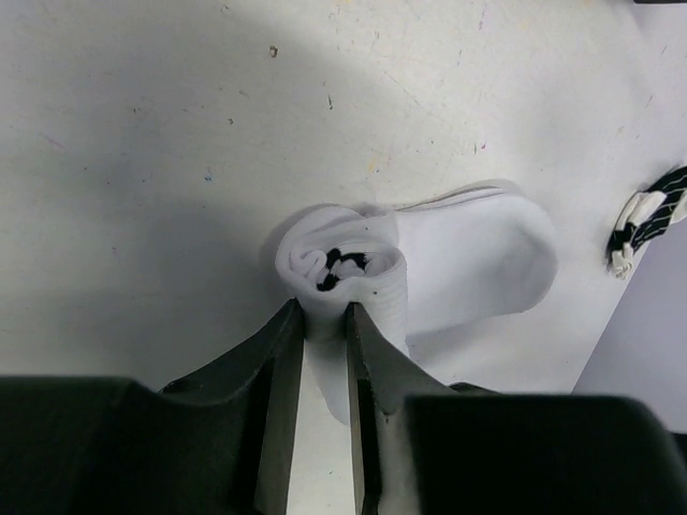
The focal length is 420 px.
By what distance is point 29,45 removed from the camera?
0.277 ft

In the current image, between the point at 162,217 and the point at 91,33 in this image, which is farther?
the point at 162,217

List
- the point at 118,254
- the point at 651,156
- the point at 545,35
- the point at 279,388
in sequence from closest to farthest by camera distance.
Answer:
the point at 279,388 → the point at 118,254 → the point at 545,35 → the point at 651,156

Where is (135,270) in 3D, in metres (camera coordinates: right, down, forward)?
(-0.058, 0.003, 0.118)

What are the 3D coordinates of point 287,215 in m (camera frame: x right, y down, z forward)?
(-0.019, -0.015, 0.144)

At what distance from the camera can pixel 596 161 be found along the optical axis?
30.5 centimetres

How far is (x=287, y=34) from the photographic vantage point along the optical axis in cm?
11.8

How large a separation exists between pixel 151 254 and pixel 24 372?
0.145ft

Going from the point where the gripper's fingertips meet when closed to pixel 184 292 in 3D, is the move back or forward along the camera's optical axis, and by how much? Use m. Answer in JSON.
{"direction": "back", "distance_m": 0.019}

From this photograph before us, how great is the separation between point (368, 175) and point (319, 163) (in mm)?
25

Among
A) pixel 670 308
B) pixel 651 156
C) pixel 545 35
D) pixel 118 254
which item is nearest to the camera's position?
pixel 118 254

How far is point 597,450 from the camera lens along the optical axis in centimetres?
3.1

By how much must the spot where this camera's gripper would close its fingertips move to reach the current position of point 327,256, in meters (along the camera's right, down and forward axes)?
(0.001, -0.019, 0.003)

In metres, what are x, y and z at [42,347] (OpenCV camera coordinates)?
(-0.079, 0.023, 0.110)

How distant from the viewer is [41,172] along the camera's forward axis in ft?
0.31

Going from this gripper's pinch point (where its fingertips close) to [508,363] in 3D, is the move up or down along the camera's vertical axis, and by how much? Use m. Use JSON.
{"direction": "down", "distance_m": 0.071}

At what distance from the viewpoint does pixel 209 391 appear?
71 millimetres

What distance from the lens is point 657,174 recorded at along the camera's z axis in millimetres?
426

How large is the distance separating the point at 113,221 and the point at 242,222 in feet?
0.12

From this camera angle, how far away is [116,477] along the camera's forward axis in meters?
0.03

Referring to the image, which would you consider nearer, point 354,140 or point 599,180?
point 354,140

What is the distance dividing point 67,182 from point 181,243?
3.4 cm

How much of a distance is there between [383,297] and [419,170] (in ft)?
0.20

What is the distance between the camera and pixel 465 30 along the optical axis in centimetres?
16.3

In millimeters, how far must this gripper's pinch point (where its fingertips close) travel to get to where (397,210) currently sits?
57

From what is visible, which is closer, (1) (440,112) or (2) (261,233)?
(2) (261,233)

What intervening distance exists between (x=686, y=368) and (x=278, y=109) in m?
0.65
